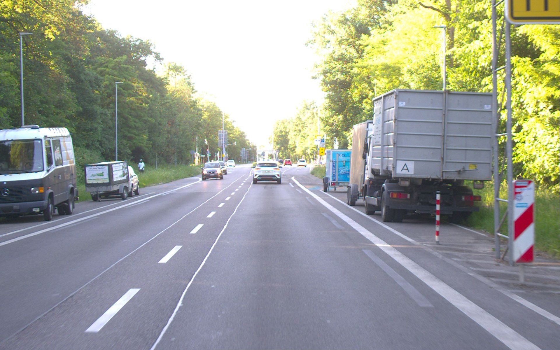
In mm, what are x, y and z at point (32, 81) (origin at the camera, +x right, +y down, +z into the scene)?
(-12895, -4695, 52431)

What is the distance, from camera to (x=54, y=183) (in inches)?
1087

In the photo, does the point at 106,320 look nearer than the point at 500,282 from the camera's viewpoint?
Yes

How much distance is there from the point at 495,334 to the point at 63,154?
21.9 metres

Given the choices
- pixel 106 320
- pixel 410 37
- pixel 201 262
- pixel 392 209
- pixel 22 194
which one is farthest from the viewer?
pixel 410 37

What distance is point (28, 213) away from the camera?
28.1 metres

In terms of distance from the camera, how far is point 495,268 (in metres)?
14.5

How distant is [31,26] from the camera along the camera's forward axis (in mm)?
56839

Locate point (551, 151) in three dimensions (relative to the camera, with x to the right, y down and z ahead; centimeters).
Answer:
(980, -70, 3585)

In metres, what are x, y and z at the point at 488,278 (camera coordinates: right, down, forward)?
(2.71, 1.38, 12.88)

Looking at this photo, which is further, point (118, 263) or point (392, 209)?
point (392, 209)

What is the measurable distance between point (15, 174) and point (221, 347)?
20.7 meters

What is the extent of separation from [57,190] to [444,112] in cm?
1114

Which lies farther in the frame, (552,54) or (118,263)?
(552,54)

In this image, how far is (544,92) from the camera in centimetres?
3602

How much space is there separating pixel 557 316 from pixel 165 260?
22.7 feet

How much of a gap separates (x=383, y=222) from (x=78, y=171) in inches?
431

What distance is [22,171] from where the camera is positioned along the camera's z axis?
27902 millimetres

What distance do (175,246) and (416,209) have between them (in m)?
8.88

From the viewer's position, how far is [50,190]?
27.2 metres

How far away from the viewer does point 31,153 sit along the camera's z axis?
29127 millimetres

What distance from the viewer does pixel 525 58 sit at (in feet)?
112

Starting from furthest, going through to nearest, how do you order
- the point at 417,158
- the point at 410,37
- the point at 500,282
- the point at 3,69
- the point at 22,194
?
the point at 410,37 → the point at 3,69 → the point at 22,194 → the point at 417,158 → the point at 500,282
